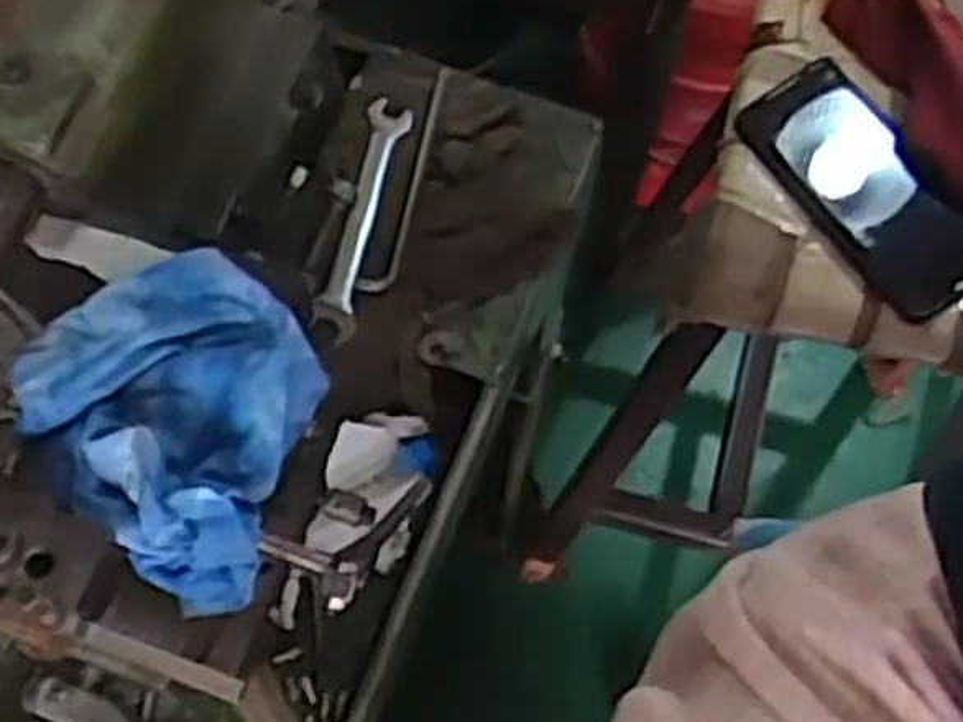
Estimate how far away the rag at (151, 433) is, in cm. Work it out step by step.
Opposite edges: (17, 355), (254, 592)
Real size ≈ 11.7 cm
Size in the image = √((254 - 17)² + (592 - 355)²) = 335 px
Focal length ≈ 1260 px
Distance = focal length × real size / size in the image = 1260 × 11.7 / 335 = 44.0 cm
